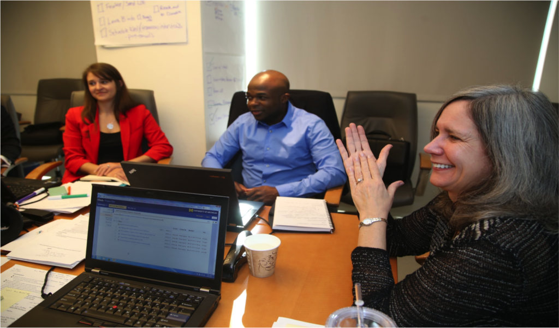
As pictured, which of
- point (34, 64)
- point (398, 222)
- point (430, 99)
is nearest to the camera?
point (398, 222)

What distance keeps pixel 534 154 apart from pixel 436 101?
2172 mm

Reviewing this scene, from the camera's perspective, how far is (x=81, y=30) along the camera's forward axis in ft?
11.8

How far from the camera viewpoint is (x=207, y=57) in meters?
2.33

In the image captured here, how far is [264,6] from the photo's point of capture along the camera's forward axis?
2.89 metres

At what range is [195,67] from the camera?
2.30 m

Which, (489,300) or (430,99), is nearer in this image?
(489,300)

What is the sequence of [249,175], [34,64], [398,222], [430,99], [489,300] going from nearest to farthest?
[489,300] → [398,222] → [249,175] → [430,99] → [34,64]

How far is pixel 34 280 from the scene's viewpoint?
85 cm

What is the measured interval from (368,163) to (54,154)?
297 centimetres

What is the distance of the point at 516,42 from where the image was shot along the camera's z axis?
247 centimetres

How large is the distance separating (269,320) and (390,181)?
1838 millimetres

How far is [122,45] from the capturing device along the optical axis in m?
2.41

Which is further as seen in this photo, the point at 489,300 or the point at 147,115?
the point at 147,115

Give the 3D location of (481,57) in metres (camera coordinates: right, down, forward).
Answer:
(1.60, -0.85, 2.55)

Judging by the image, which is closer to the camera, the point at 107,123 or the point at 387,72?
the point at 107,123

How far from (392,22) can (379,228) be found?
7.62 feet

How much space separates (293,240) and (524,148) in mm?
673

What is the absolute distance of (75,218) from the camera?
1.17 m

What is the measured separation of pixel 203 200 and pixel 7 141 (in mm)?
2044

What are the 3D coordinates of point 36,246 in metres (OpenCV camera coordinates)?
(-0.75, 0.25, 0.99)

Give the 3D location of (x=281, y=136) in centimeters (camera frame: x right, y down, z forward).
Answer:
(1, -17, 196)

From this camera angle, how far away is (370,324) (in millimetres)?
577
